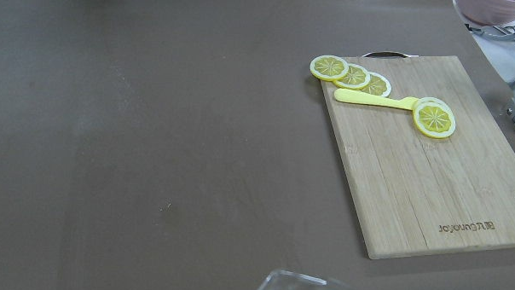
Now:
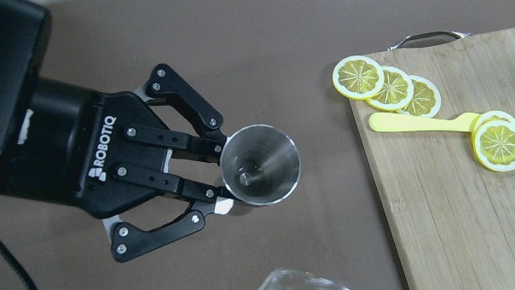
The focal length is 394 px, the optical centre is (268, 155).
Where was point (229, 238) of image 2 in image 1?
[213, 158]
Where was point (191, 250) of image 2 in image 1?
[180, 161]
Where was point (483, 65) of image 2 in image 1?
[425, 74]
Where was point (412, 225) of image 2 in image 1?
[361, 163]
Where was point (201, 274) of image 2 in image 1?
[185, 178]
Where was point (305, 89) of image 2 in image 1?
[288, 75]
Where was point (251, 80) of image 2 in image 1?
[247, 64]
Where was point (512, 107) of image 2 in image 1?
[446, 101]
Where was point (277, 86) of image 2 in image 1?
[267, 70]
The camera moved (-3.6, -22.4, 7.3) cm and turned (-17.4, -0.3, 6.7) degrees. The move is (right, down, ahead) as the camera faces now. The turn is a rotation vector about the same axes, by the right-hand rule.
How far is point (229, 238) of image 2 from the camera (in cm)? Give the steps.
Match in image 1: (213, 158)
Lens distortion: small
Corrected for the turn = (213, 158) rotated by (17.4, 0.3, -6.7) degrees = (206, 42)
Shift in y = 42 - 238 = -196 px
Pixels from centre = 42 - 155 = -113 px
Depth = (focal length * move down - pixels from centre * move ahead) / shift = (394 * (-22.4) - (-113) * 7.3) / (-196) = (-8825.6 - (-824.9)) / (-196) = -8000.7 / (-196) = 40.8 cm
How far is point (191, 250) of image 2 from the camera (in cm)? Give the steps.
Match in image 1: (180, 161)
Lens distortion: small
Corrected for the turn = (180, 161) rotated by (17.4, 0.3, -6.7) degrees = (173, 49)
Shift in y = 49 - 250 = -201 px
Pixels from centre = 49 - 155 = -106 px
Depth = (focal length * move down - pixels from centre * move ahead) / shift = (394 * (-22.4) - (-106) * 7.3) / (-201) = (-8825.6 - (-773.8)) / (-201) = -8051.8 / (-201) = 40.1 cm
